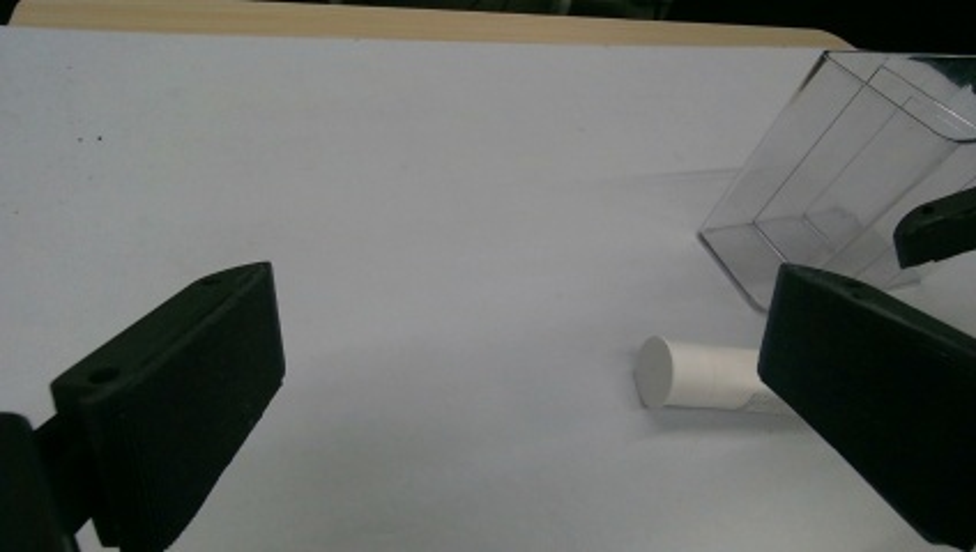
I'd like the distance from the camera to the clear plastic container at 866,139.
Roughly 7.1 in
